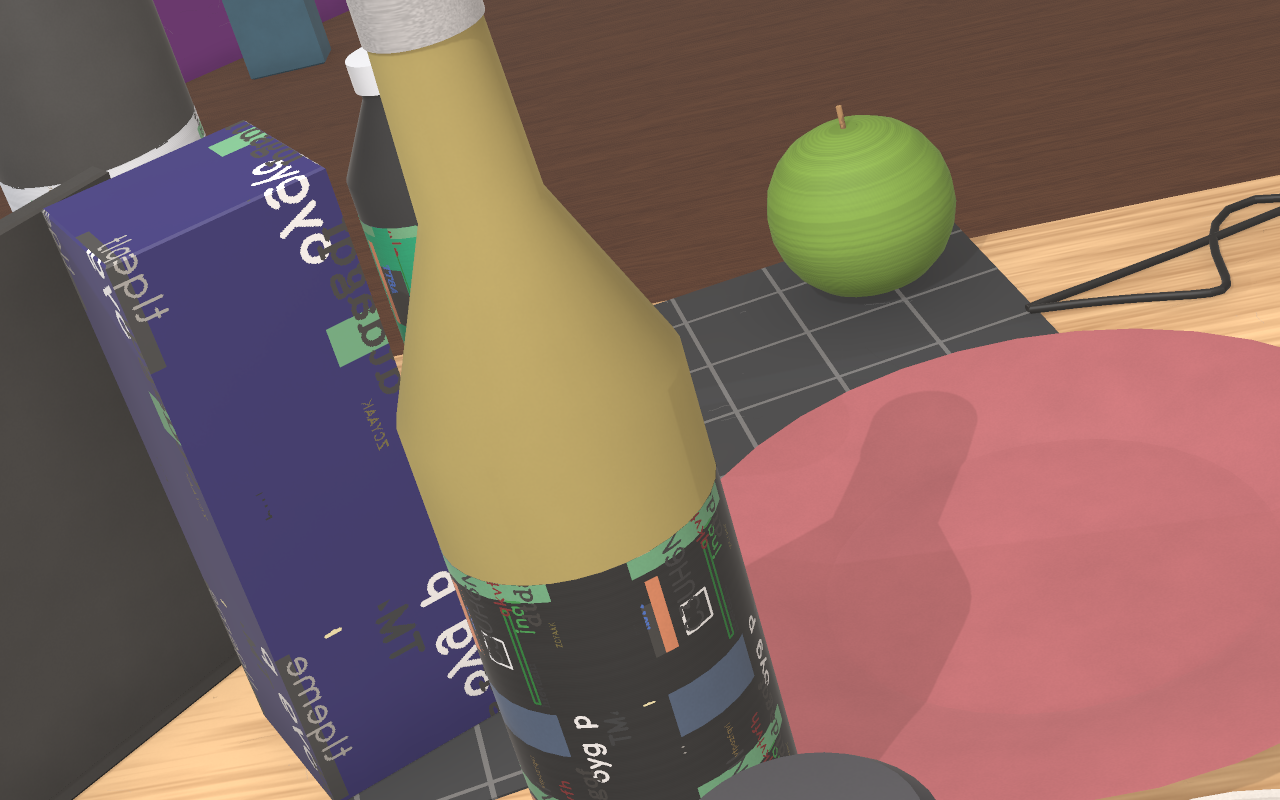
So how far away from us is the box seen at (280,444) in this picture? Round it.
Somewhere near 64 centimetres.
So how far away from us is the plate seen at (1029,564) in this picture? Round it.
Somewhere near 71 centimetres.
So how far away from us is the surface at (818,711) in this picture? Round it.
Somewhere near 66 centimetres.
So how far away from us is the surface at (531,702) in this picture? Round it.
Somewhere near 54 centimetres.
So how far away from us is the surface at (410,670) in this picture? Round it.
Somewhere near 70 centimetres.
So how far away from us is the surface at (231,340) in this picture? Round it.
Somewhere near 62 centimetres.
Which is nearer in depth, the surface at (1244,513) or the surface at (912,109)?
The surface at (1244,513) is closer.
